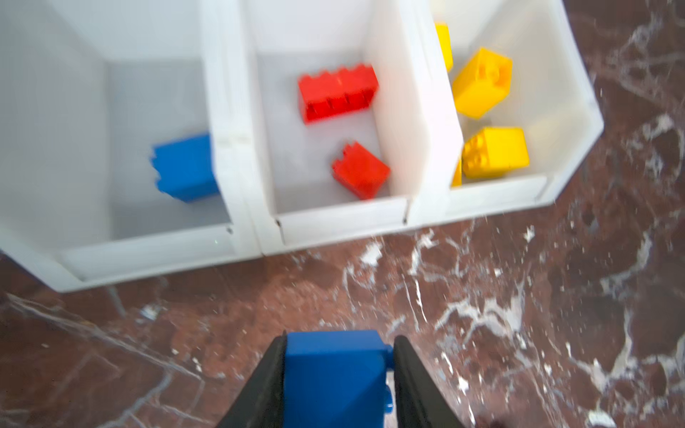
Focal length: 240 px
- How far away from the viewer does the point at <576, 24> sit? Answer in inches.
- Around 11.4 in
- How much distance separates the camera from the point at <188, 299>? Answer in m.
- Around 0.182 m
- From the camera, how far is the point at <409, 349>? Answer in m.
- Around 0.083 m
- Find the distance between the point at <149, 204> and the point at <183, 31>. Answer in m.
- Around 0.128 m
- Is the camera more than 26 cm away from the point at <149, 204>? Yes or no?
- No
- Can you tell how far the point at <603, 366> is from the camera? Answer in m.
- Around 0.220 m
